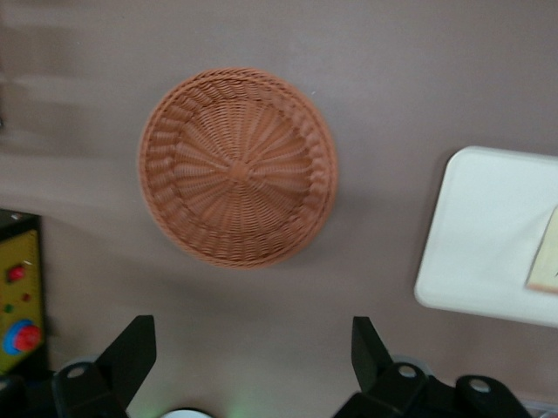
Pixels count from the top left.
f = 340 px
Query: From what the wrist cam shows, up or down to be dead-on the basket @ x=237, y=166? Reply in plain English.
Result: Up.
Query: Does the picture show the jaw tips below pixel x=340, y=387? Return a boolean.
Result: False.
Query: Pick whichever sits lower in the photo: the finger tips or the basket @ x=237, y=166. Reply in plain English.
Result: The finger tips are lower in the photo.
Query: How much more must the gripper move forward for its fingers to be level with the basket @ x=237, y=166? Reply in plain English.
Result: 382 mm or so.
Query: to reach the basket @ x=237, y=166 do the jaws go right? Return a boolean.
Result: false
